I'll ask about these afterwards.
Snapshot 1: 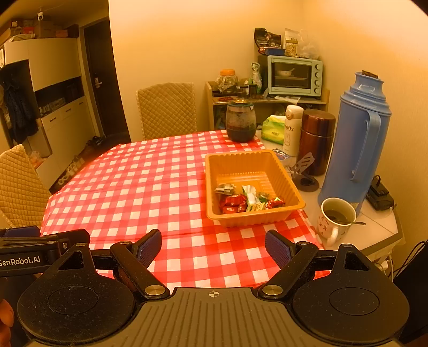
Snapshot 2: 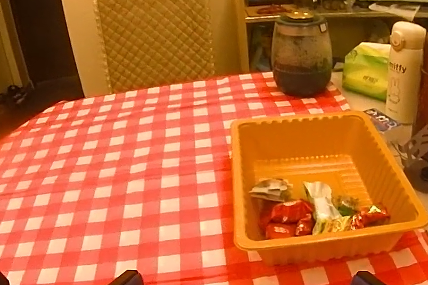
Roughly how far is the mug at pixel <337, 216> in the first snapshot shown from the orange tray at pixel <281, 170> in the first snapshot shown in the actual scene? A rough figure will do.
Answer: The real-world distance between the mug at pixel <337, 216> in the first snapshot shown and the orange tray at pixel <281, 170> in the first snapshot shown is approximately 0.20 m.
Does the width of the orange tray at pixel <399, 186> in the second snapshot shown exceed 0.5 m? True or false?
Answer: false
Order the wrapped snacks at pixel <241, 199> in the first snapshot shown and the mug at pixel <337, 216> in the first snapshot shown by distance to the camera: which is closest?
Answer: Of the wrapped snacks at pixel <241, 199> in the first snapshot shown and the mug at pixel <337, 216> in the first snapshot shown, the one in front from the camera's view is the mug.
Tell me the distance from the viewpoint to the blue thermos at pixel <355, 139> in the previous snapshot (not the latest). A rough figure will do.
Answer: Along the camera's viewing axis, the blue thermos at pixel <355, 139> in the previous snapshot (not the latest) is 0.32 m out.
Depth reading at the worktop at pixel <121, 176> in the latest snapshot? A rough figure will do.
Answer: By my estimate, the worktop at pixel <121, 176> in the latest snapshot is 0.63 m from the camera.
